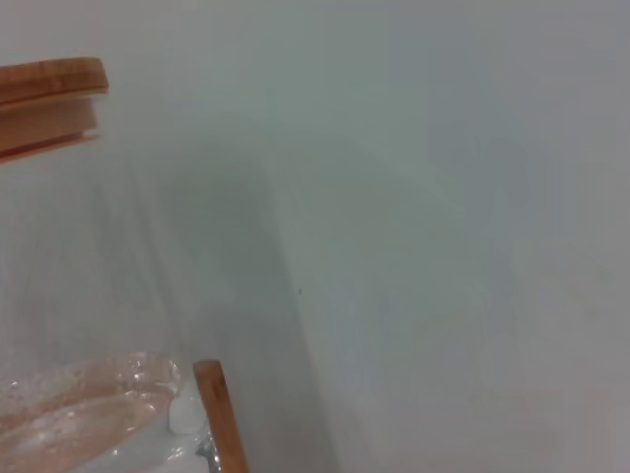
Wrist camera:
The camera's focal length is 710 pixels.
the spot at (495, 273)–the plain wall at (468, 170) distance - 58 mm
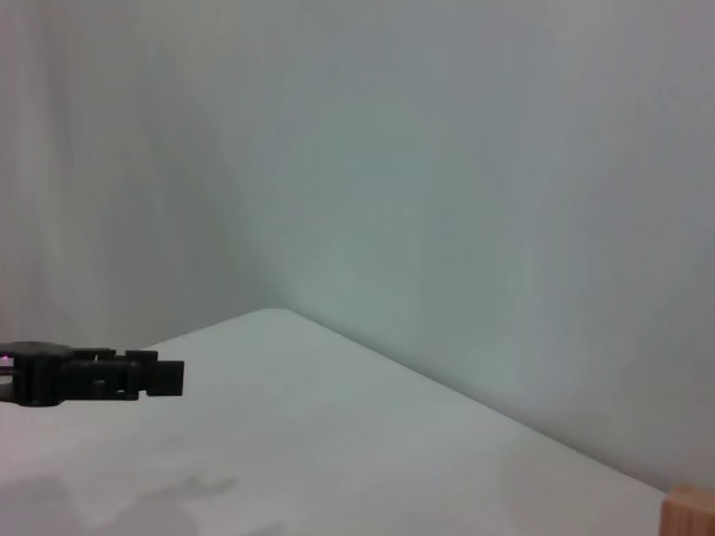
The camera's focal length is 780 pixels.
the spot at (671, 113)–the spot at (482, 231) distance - 167 mm
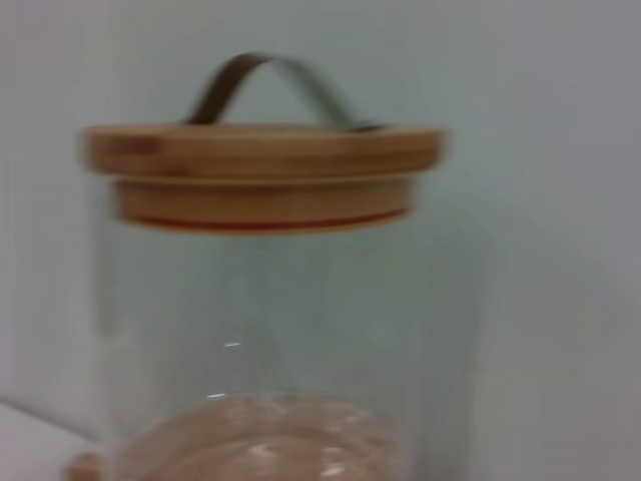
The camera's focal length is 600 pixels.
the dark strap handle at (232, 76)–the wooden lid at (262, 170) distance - 257 mm
